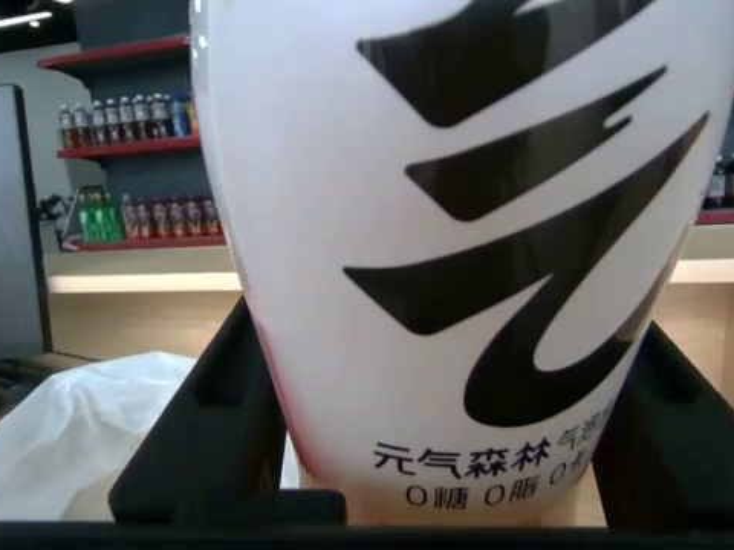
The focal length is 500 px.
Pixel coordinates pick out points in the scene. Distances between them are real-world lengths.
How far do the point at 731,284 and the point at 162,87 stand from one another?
2094 millimetres

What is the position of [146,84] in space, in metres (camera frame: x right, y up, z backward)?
(-0.877, 0.760, -2.052)

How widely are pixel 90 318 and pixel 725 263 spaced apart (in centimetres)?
71.6

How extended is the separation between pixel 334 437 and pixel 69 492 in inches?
16.71

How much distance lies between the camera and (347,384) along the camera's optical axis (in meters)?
0.07

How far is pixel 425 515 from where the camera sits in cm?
7.9

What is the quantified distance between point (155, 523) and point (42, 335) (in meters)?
0.57

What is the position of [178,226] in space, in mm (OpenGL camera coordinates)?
(-710, 182, -1947)

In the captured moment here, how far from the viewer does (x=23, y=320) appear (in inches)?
21.47

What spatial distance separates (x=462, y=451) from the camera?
0.07m

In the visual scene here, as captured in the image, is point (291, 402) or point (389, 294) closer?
point (389, 294)

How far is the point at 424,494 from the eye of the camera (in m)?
0.07

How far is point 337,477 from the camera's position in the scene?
81 millimetres

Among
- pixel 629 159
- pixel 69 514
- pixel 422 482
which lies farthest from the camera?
pixel 69 514

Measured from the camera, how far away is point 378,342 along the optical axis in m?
0.06

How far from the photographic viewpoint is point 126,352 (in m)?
0.69

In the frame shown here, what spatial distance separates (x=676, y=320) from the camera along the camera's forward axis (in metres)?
0.47

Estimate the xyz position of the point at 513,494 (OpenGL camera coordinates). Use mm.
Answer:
(23, -34, -76)

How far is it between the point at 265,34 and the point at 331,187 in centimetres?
1.5

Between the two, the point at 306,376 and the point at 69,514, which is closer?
the point at 306,376

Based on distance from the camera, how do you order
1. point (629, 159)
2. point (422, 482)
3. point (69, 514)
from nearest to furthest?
point (629, 159)
point (422, 482)
point (69, 514)

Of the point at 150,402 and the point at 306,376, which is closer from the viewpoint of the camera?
the point at 306,376

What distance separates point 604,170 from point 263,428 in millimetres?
61
